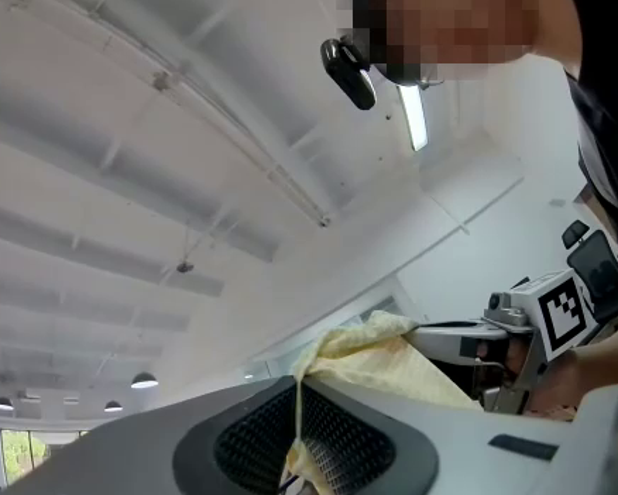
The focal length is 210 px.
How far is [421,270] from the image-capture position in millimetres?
2876

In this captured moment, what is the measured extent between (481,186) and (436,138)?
982mm

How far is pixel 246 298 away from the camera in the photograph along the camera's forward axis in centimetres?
411.7

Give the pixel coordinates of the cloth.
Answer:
[388, 357]

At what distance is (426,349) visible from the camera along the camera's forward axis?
0.185 meters

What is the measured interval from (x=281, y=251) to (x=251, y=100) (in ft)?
8.573

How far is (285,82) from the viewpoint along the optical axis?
1.885 m

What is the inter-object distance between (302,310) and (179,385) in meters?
4.371

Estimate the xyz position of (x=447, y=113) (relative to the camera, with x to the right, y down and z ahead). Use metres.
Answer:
(1.975, -1.944, 2.549)

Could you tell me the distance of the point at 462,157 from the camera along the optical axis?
9.486 feet

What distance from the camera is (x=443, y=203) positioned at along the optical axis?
287.5cm

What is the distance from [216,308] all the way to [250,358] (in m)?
1.433

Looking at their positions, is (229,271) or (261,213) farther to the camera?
(229,271)

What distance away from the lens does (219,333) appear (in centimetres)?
422.5

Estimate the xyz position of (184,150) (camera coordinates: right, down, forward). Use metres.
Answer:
(-1.361, -1.115, 2.074)

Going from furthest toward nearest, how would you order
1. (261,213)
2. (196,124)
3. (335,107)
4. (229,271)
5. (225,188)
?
1. (229,271)
2. (261,213)
3. (225,188)
4. (335,107)
5. (196,124)

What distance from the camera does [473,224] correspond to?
262.9 cm

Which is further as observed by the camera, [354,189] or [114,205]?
[354,189]
